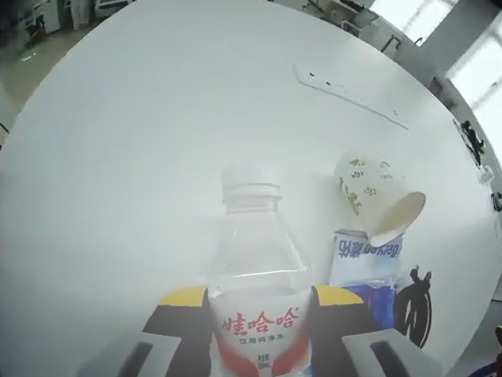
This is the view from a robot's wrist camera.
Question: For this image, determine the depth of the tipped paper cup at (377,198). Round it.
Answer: 14 centimeters

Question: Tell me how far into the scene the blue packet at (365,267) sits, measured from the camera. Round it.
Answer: 17 centimeters

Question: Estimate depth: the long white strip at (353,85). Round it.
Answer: 35 centimeters

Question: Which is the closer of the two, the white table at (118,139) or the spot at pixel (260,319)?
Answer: the spot at pixel (260,319)

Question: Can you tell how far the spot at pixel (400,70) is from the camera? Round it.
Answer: 65 centimeters

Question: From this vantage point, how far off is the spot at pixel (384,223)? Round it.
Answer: 15 centimeters

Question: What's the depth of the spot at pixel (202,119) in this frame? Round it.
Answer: 21 centimeters

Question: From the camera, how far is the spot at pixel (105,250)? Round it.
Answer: 13 centimeters

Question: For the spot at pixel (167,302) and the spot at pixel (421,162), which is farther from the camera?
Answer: the spot at pixel (421,162)

